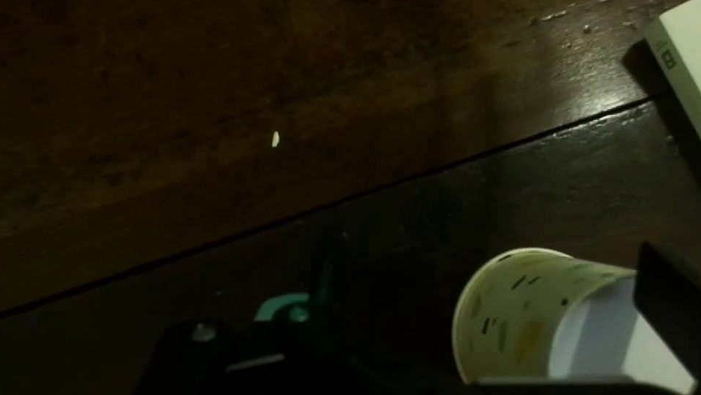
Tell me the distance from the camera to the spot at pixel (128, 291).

27.6 cm

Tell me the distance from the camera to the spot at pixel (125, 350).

27.1 cm

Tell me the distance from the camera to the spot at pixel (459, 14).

29.9 cm

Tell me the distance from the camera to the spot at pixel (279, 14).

30.9 cm

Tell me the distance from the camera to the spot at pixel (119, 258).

28.2 cm

